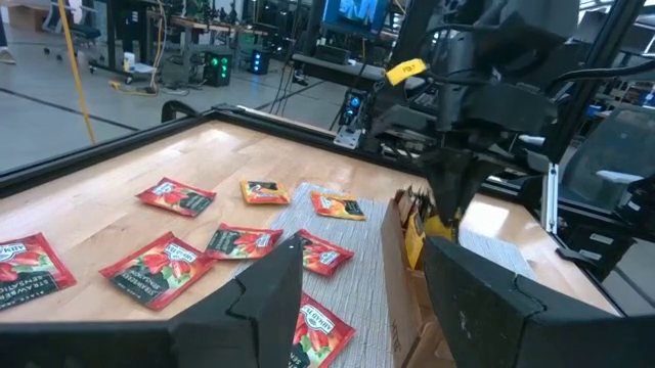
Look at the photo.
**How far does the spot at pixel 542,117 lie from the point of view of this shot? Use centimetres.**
It's 27.3 cm away.

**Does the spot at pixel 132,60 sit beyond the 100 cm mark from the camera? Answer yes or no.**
Yes.

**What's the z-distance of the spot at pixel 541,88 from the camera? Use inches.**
11.0 in from the camera.

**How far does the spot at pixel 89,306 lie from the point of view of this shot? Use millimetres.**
Somewhere near 245 mm.

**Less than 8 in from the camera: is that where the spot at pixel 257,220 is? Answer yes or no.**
No.

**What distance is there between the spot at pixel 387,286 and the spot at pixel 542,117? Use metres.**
Looks like 0.210 m.

